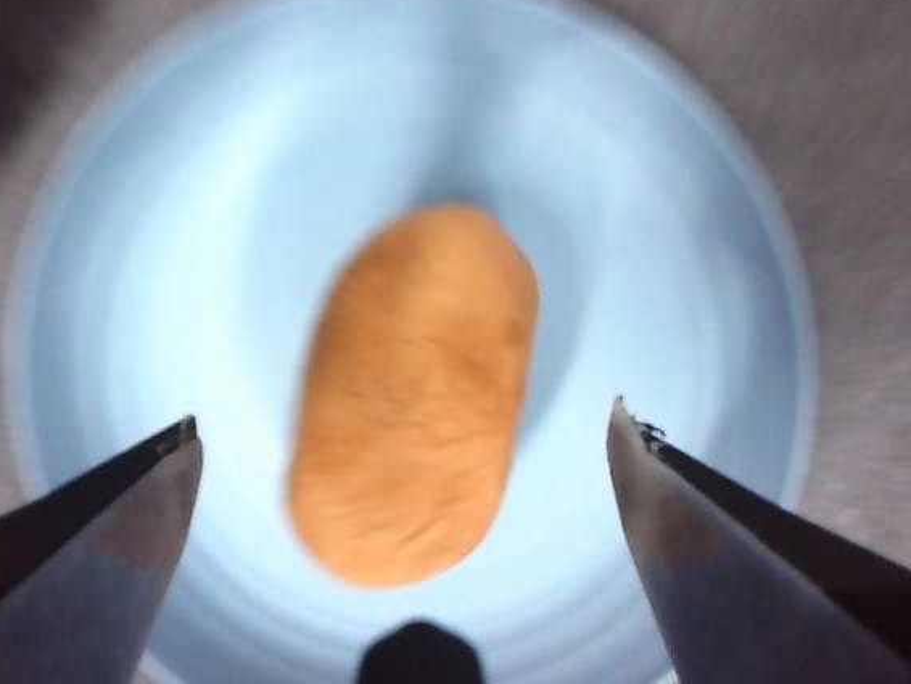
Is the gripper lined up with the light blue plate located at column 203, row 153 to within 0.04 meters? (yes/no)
No
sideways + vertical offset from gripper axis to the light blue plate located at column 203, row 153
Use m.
Left by 0.054 meters, then up by 0.038 meters
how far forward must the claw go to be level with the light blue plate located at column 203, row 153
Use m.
0.079 meters
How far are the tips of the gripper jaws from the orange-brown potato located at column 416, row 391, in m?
0.017 meters
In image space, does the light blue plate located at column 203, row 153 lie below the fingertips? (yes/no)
No
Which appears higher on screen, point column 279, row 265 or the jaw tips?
Point column 279, row 265
